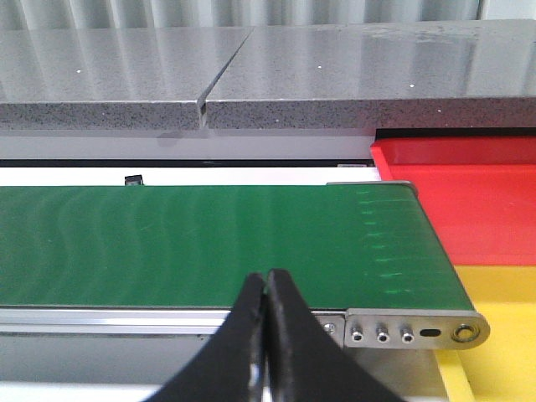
**Question:** To reach the green conveyor belt at [358, 244], which way would the yellow tray at [496, 372] need to slide across the image, right or left?
A: left B: right
**Answer:** A: left

**Question:** For reaching the green conveyor belt at [358, 244], does the yellow tray at [496, 372] go up or down in the picture?
A: up B: down
**Answer:** A: up

